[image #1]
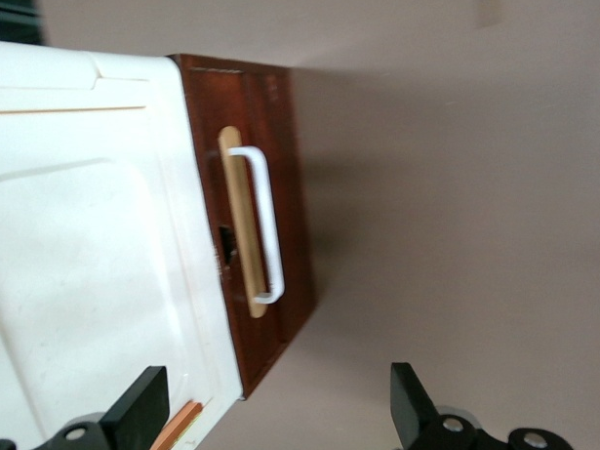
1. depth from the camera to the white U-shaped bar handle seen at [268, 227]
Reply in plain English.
Roughly 0.39 m.
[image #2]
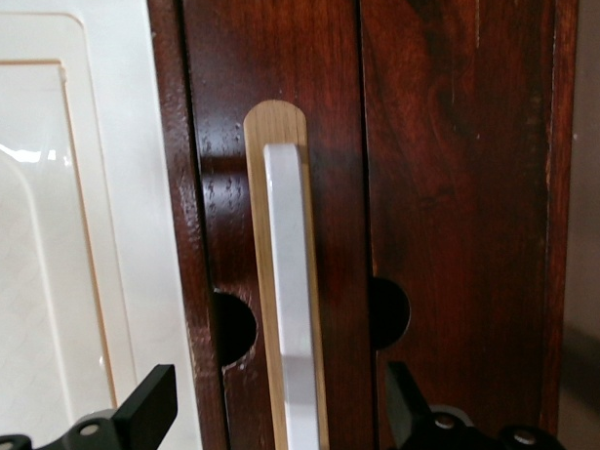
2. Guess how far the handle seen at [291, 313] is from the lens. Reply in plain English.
The depth is 0.16 m.
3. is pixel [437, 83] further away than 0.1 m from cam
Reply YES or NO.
YES
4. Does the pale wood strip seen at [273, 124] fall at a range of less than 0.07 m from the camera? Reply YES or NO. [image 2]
NO
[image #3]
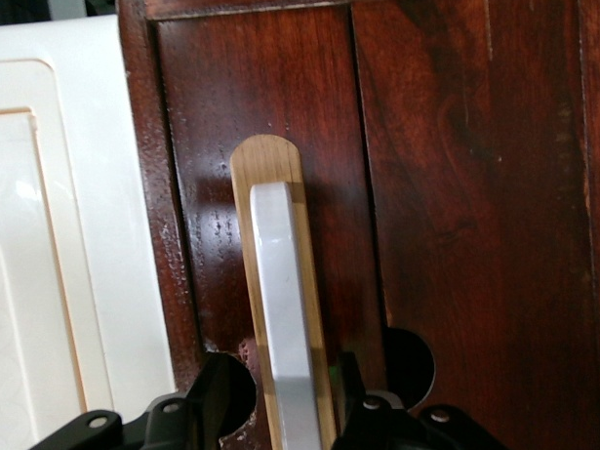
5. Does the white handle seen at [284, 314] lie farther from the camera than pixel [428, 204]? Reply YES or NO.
NO
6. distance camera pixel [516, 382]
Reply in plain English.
I'd say 0.17 m.
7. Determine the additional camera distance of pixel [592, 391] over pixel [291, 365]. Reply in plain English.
Approximately 0.04 m.
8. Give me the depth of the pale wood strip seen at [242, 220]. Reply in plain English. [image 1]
Roughly 0.40 m from the viewpoint.
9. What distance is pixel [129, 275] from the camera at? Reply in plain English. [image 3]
It's 0.16 m away.
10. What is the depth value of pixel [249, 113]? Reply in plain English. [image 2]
It's about 0.17 m away.
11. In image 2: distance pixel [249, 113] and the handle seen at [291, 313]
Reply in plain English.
That's roughly 0.09 m.
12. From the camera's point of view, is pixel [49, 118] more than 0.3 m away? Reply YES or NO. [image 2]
NO
